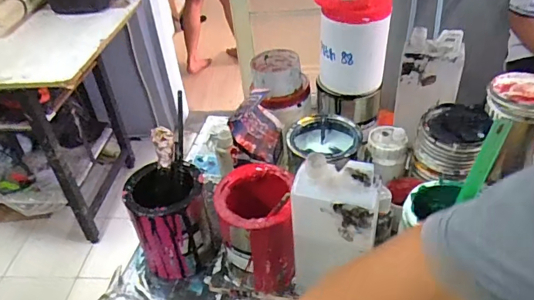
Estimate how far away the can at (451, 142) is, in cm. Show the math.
Edges: (414, 139), (485, 138)
Actual span: about 10.8 cm
Apparent span = sqrt((485 - 414)^2 + (139 - 138)^2) = 71 px
Focal length: about 440 px
Depth = focal length * actual span / apparent span = 440 * 10.8 / 71 = 66.9 cm
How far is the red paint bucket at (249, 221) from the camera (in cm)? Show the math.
Edges: (256, 163), (257, 291)
Actual span: about 17.6 cm
Apparent span = sqrt((257 - 256)^2 + (291 - 163)^2) = 128 px
Depth = focal length * actual span / apparent span = 440 * 17.6 / 128 = 60.5 cm
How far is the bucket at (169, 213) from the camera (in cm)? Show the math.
Edges: (157, 162), (180, 279)
Actual span: about 17.3 cm
Apparent span = sqrt((180 - 157)^2 + (279 - 162)^2) = 119 px
Depth = focal length * actual span / apparent span = 440 * 17.3 / 119 = 64.0 cm
